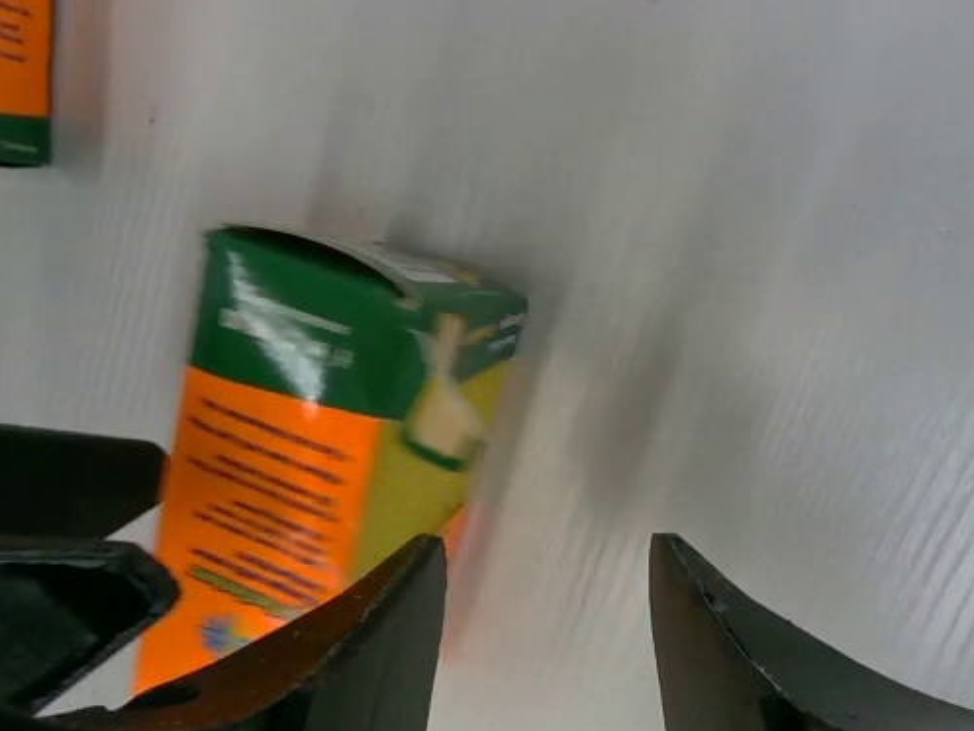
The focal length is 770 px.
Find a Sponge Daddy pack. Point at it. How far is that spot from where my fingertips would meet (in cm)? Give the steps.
Where the fingertips would meet: at (542, 550), depth ≈ 14.9 cm
Sponge Daddy pack: at (341, 385), depth ≈ 13.6 cm
Forward = object depth - fingertip depth = 13.6 - 14.9 = -1.3 cm
Right of the fingertips ≈ -3.5 cm
Down from the fingertips ≈ -3.1 cm
Straight-line distance = √(forward² + right² + down²) = √((-1.3)² + (-3.5)² + (-3.1)²) = 4.9 cm
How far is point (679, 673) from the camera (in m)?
0.116
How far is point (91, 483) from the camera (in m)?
0.172
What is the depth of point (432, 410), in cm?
15.2
